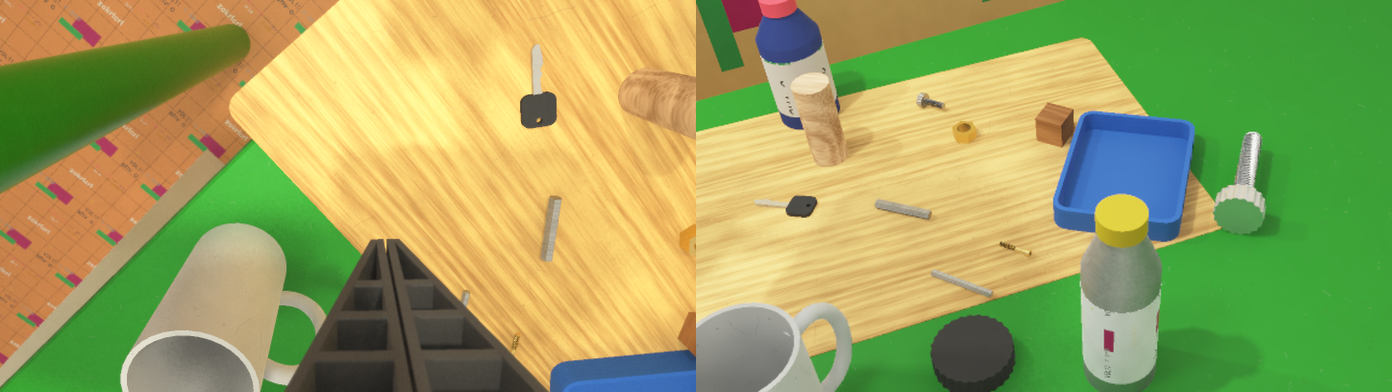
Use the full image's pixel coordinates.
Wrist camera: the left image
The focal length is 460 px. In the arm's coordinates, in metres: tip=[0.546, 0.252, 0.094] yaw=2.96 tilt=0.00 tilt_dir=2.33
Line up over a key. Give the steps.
Key: pixel (537, 98)
Going straight down, the gripper lands at: (363, 118)
Offset right in the picture ≈ 0.112 m
Offset up in the picture ≈ 0.012 m
Picture right, in the arm's axes = (cos(yaw), sin(yaw)) = (cos(2.96), sin(2.96)) = (-0.984, 0.181)
Picture up, in the arm's axes = (-sin(yaw), cos(yaw)) = (-0.181, -0.984)
Move = offset right × picture right + offset up × picture up = 0.112 × (-0.984, 0.181) + 0.012 × (-0.181, -0.984) = (-0.112, 0.008) m
Target = tip + move = (0.546, 0.252) + (-0.112, 0.008) = (0.434, 0.260) m
Distance to move = √((-0.112)² + 0.008²) = 0.112 m
Lined up to begin with (within 0.02 m)? 0.112 ≥ 0.02, so no
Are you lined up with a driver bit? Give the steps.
Driver bit: pixel (551, 229)
Going straight down, the gripper lands at: (363, 118)
Offset right in the picture ≈ 0.131 m
Offset up in the picture ≈ -0.079 m
Picture right, in the arm's axes = (cos(yaw), sin(yaw)) = (cos(2.96), sin(2.96)) = (-0.984, 0.181)
Picture up, in the arm's axes = (-sin(yaw), cos(yaw)) = (-0.181, -0.984)
Move = offset right × picture right + offset up × picture up = 0.131 × (-0.984, 0.181) + (-0.079) × (-0.181, -0.984) = (-0.115, 0.101) m
Target = tip + move = (0.546, 0.252) + (-0.115, 0.101) = (0.431, 0.353) m
Distance to move = √((-0.115)² + 0.101²) = 0.153 m
Lined up (within 0.02 m)? 0.153 ≥ 0.02, so no
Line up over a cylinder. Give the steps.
Cylinder: pixel (691, 106)
Going straight down, the gripper lands at: (363, 118)
Offset right in the picture ≈ 0.166 m
Offset up in the picture ≈ 0.019 m
Picture right, in the arm's axes = (cos(yaw), sin(yaw)) = (cos(2.96), sin(2.96)) = (-0.984, 0.181)
Picture up, in the arm's axes = (-sin(yaw), cos(yaw)) = (-0.181, -0.984)
Move = offset right × picture right + offset up × picture up = 0.166 × (-0.984, 0.181) + 0.019 × (-0.181, -0.984) = (-0.167, 0.011) m
Target = tip + move = (0.546, 0.252) + (-0.167, 0.011) = (0.379, 0.263) m
Distance to move = √((-0.167)² + 0.011²) = 0.167 m
Lined up to begin with (within 0.02 m)? 0.167 ≥ 0.02, so no
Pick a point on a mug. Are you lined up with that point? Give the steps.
Mug: pixel (222, 311)
Going straight down, the gripper lands at: (363, 118)
Offset right in the picture ≈ -0.077 m
Offset up in the picture ≈ -0.078 m
Picture right, in the arm's axes = (cos(yaw), sin(yaw)) = (cos(2.96), sin(2.96)) = (-0.984, 0.181)
Picture up, in the arm's axes = (-sin(yaw), cos(yaw)) = (-0.181, -0.984)
Move = offset right × picture right + offset up × picture up = -0.077 × (-0.984, 0.181) + (-0.078) × (-0.181, -0.984) = (0.090, 0.063) m
Target = tip + move = (0.546, 0.252) + (0.090, 0.063) = (0.636, 0.315) m
Distance to move = √(0.090² + 0.063²) = 0.110 m
Lined up (within 0.02 m)? 0.110 ≥ 0.02, so no
